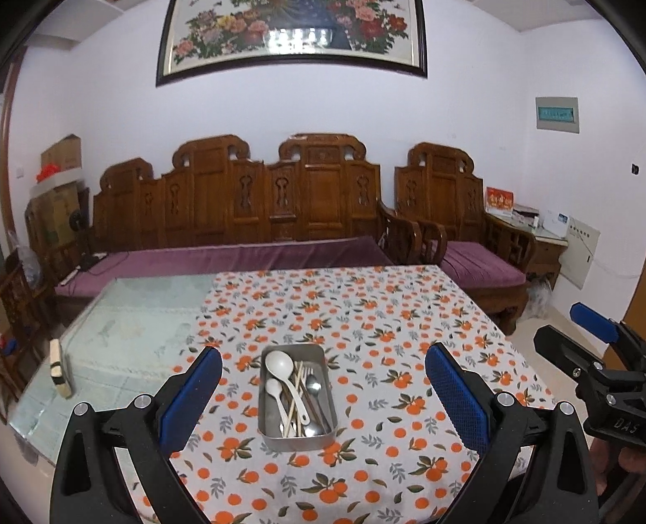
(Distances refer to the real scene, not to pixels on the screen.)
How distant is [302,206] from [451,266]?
900 mm

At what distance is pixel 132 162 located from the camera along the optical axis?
4.273 feet

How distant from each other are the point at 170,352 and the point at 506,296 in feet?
4.866

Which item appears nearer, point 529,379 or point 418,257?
point 529,379

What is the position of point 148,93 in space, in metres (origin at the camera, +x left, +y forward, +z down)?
(1.196, 1.148, -1.193)

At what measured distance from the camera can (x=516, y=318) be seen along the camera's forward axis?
1.198 metres

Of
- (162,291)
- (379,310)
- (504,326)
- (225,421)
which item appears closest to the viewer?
(225,421)

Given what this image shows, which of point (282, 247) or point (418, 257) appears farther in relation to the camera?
point (282, 247)

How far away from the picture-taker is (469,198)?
5.060 ft

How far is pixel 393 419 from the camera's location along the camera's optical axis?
37.4 cm

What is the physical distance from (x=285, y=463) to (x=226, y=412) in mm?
149

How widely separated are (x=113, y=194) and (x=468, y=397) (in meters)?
2.087

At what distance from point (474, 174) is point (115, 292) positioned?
218.3 centimetres

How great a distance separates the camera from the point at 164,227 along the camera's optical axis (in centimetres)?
142.3

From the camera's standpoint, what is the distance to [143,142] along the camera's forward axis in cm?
128.8

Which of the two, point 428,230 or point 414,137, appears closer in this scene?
point 428,230

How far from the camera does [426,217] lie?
1.560 m

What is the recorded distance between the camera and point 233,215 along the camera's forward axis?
145.6 cm

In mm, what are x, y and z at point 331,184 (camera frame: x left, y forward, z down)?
(-53, 1479, -466)

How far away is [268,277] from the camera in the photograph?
2.803 ft

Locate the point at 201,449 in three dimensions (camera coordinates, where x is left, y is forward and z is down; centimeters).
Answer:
(20.3, 30.0, 30.8)

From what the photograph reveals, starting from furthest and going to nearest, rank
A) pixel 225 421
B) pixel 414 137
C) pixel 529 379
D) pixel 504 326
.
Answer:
pixel 414 137 → pixel 504 326 → pixel 529 379 → pixel 225 421

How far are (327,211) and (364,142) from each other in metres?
0.505
